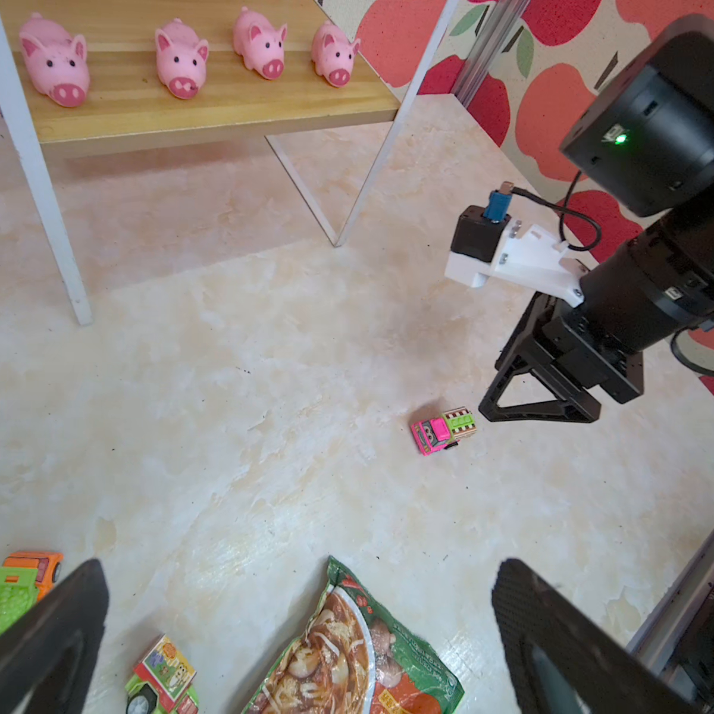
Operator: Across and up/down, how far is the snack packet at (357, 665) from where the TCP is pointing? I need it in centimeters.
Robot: The move is 3.9 cm to the right and 21.6 cm down.
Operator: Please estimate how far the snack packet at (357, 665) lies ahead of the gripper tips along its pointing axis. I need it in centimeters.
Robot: 9.2 cm.
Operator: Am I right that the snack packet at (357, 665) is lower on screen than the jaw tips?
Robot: Yes.
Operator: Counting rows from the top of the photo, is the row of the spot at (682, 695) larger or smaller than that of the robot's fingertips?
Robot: The row number is larger for the spot at (682, 695).
